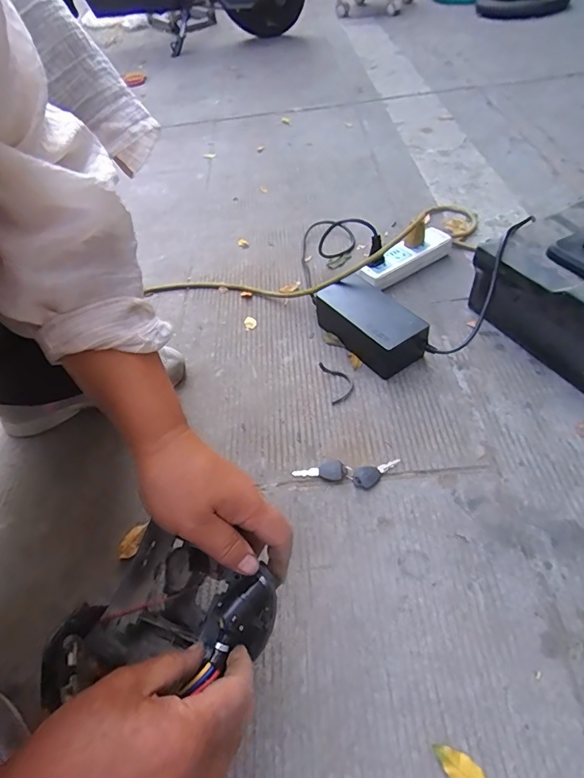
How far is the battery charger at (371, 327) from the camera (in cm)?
62.0
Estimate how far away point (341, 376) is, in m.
0.584
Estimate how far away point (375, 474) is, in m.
0.496
